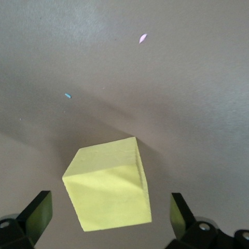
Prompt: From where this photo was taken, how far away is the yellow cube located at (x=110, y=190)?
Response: Looks like 168 mm.

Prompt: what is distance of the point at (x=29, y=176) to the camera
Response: The point at (x=29, y=176) sits about 237 mm away.

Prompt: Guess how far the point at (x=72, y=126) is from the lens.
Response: Approximately 216 mm.

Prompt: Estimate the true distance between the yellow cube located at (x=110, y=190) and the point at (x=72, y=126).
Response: Straight line: 84 mm.

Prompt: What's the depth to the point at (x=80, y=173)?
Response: Depth: 167 mm.

